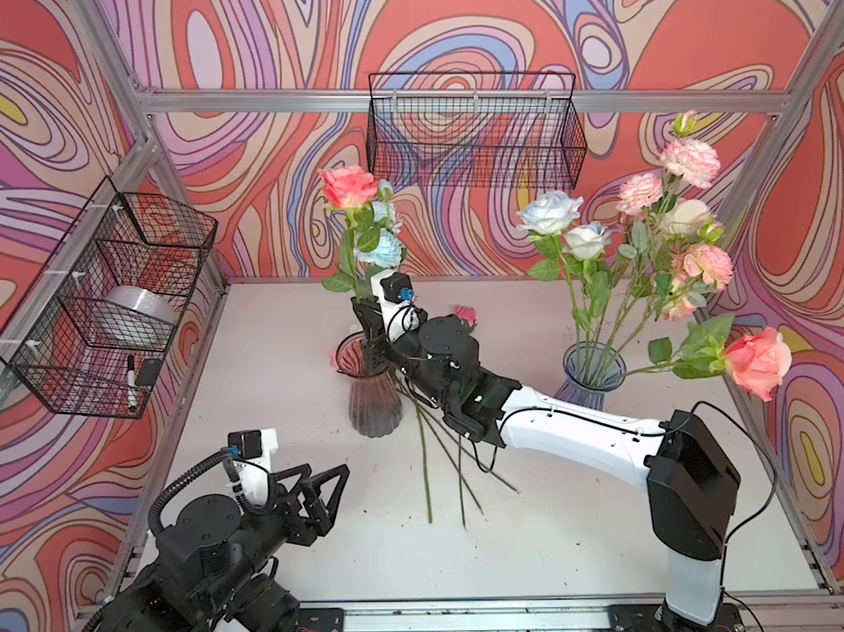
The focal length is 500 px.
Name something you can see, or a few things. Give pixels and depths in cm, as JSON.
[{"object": "blue white rose stem", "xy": [584, 245], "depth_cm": 74.4}, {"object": "pink carnation stem", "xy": [650, 196], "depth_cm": 69.9}, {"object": "purple glass vase", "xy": [592, 368], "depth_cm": 84.5}]
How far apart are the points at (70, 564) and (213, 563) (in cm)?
47.4
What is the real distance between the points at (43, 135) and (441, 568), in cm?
88.9
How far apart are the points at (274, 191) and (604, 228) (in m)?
0.708
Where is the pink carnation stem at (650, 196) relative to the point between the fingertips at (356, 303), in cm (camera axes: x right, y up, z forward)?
42.0, 14.9, -4.2
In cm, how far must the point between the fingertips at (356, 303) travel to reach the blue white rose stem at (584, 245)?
35.1
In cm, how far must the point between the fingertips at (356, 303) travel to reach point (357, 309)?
1.8
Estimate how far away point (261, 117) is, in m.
0.960
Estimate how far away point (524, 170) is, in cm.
106.3
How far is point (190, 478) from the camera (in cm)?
43.3
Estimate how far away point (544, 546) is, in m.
0.838
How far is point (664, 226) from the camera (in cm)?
74.7
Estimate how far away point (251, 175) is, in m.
1.056
